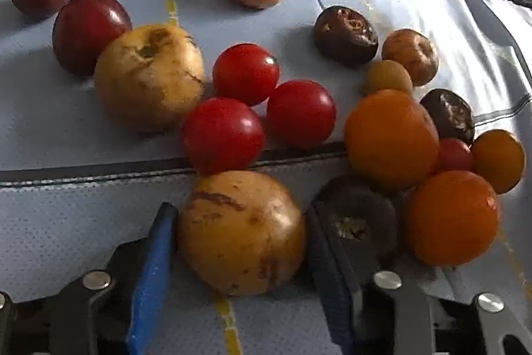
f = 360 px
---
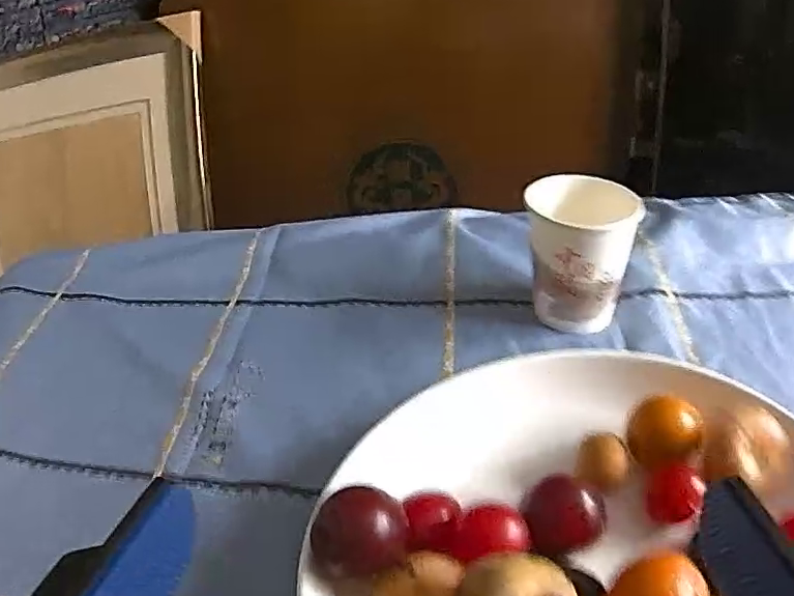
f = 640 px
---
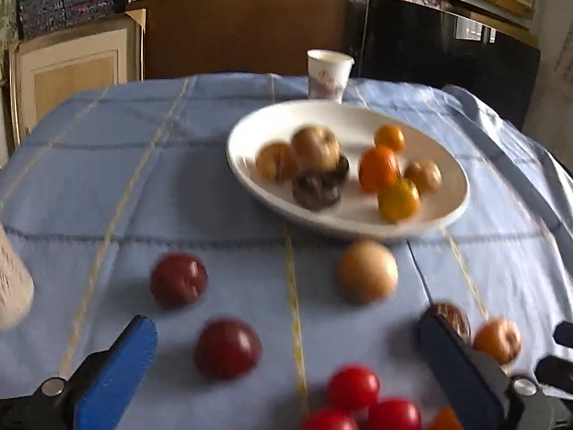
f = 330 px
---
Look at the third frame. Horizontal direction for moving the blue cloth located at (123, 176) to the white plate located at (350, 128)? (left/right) Right.
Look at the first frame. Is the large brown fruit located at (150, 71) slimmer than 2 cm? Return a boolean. False
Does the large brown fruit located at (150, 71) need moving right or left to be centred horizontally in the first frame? Right.
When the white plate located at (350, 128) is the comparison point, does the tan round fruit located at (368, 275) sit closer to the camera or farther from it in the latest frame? Closer.
